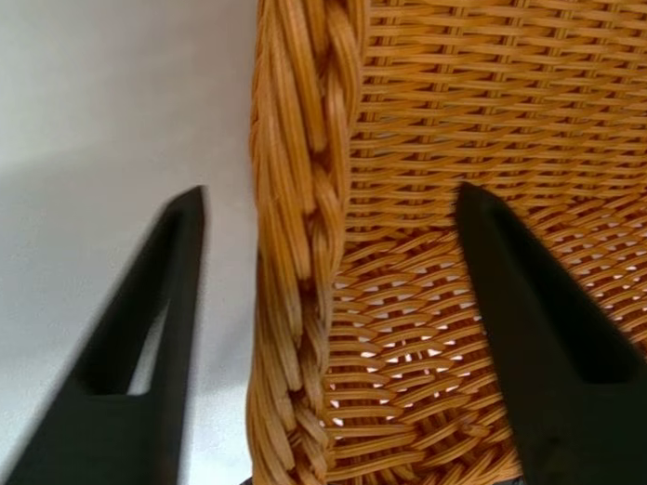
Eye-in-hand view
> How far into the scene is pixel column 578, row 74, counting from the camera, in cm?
21.9
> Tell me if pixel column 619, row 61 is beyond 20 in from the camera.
No.
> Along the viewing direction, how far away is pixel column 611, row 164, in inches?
9.8
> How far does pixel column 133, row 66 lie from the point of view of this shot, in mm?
157
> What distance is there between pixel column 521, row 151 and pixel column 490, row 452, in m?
0.110
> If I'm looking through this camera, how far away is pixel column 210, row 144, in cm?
17.8
